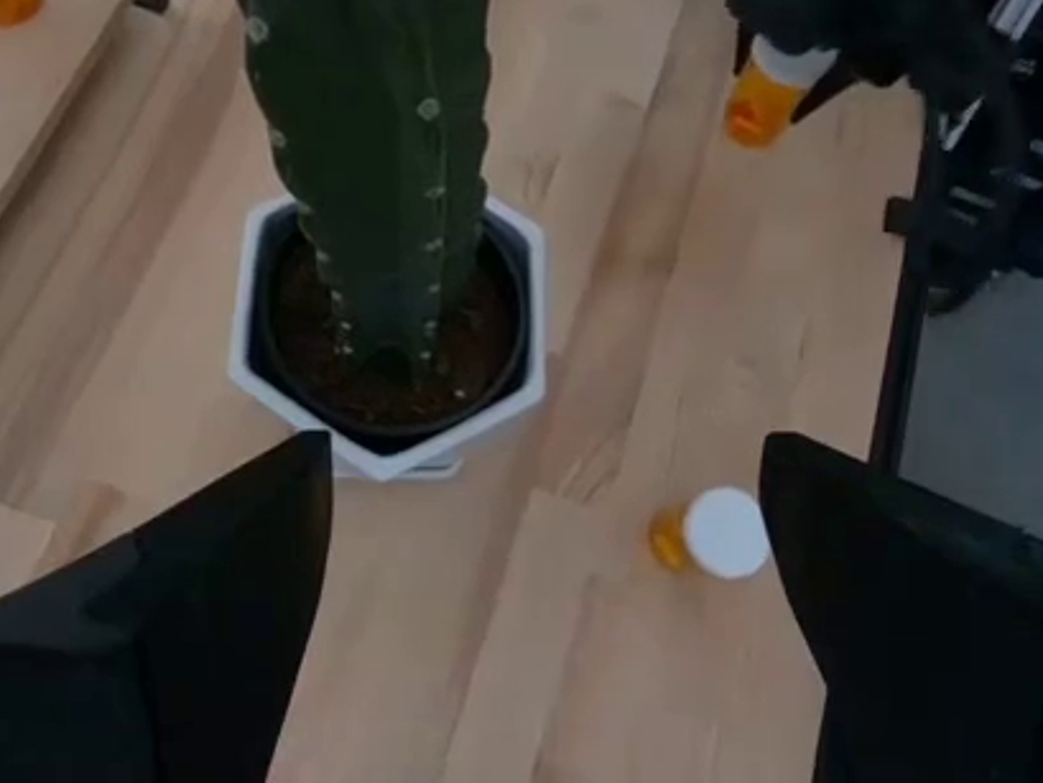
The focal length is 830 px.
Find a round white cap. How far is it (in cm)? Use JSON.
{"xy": [725, 536], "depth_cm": 41.8}
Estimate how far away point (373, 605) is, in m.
0.444
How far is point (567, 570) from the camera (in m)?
0.466
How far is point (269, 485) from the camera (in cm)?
8.5
